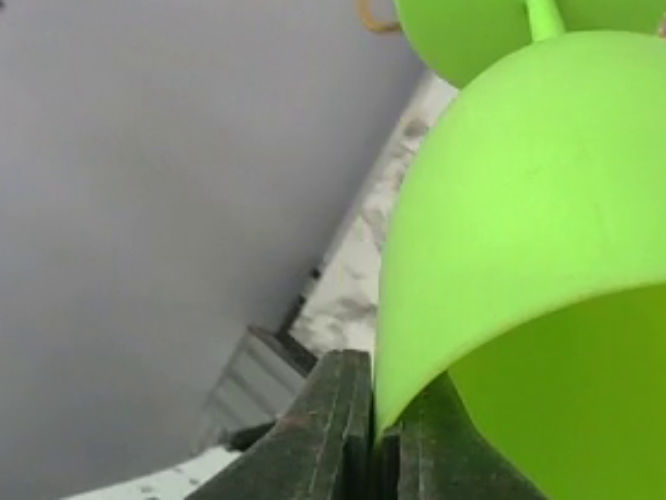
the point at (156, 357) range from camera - 90.4 cm
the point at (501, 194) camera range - 12.0 cm
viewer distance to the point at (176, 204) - 86.0 cm
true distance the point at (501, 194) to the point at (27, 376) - 78.6 cm
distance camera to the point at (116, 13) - 77.6 cm
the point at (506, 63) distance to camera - 15.3 cm
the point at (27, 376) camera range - 84.3 cm
